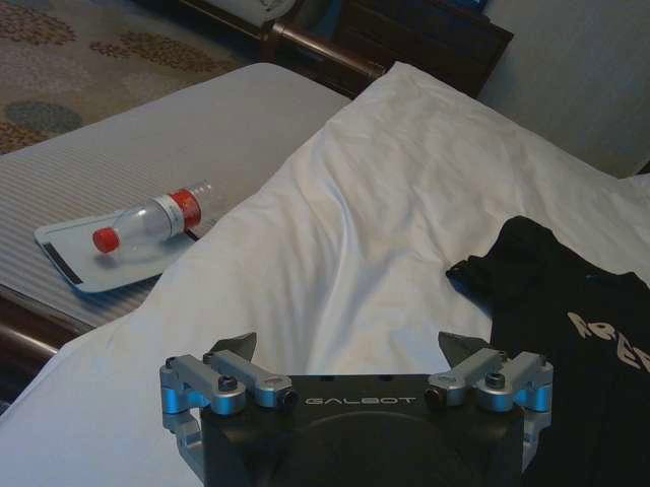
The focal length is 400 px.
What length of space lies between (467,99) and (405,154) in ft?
2.716

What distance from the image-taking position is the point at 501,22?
2.980 metres

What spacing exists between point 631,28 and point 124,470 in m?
3.838

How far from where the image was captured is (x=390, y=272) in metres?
0.474

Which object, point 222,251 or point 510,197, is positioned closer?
point 222,251

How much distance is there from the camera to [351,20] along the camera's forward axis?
279.2 centimetres

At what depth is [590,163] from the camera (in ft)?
10.859

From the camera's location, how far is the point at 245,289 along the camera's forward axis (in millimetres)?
333

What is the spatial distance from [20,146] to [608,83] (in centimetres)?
370.9

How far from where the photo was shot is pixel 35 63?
1.847 meters

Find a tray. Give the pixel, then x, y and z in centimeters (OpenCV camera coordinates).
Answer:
[72, 267], at (-32.3, 2.3, 50.6)

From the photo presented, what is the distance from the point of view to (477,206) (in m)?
0.723

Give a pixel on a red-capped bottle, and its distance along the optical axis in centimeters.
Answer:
(152, 219), 56.7 centimeters

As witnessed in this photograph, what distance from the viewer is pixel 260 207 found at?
1.538ft

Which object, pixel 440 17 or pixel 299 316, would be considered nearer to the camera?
pixel 299 316

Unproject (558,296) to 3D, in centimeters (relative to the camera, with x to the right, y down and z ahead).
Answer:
(32.9, 6.8, 56.9)

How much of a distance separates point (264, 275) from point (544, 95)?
3542mm

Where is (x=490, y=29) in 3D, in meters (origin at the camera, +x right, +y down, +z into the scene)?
(1.075, -1.450, 2.625)

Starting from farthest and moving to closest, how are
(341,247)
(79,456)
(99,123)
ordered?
(99,123) > (341,247) > (79,456)
